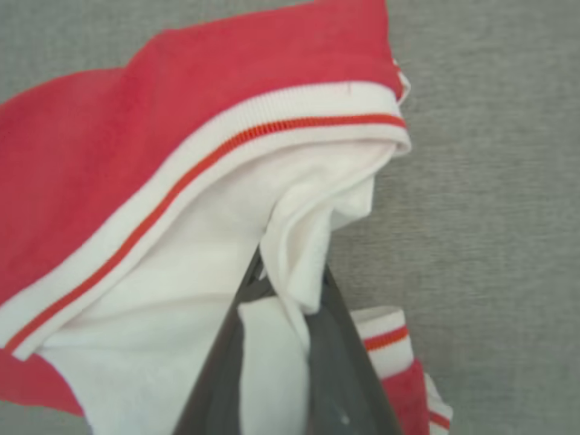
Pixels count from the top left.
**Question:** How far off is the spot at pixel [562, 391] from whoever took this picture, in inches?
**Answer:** Approximately 4.3 in

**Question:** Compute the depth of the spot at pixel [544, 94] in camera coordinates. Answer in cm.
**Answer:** Approximately 10.7 cm

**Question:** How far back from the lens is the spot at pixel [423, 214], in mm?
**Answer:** Approximately 110 mm

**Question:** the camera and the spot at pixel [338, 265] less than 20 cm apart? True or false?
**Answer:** True

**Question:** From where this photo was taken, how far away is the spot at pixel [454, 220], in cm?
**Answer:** Approximately 11.0 cm

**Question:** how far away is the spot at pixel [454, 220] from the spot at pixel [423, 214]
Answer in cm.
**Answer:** Approximately 1.1 cm

